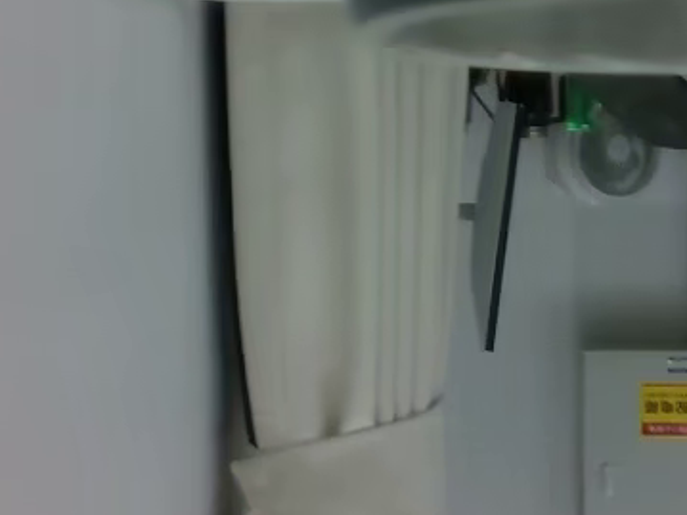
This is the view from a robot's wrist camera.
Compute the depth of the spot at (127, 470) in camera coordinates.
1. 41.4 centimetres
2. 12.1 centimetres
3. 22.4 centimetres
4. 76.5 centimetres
4.
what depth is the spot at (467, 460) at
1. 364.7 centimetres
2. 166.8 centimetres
1.
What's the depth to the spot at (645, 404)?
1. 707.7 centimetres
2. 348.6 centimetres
2.
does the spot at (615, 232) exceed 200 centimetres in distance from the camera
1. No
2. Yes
2.
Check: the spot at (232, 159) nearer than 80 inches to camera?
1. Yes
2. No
1.
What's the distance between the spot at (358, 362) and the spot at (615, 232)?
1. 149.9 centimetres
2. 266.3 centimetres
2.
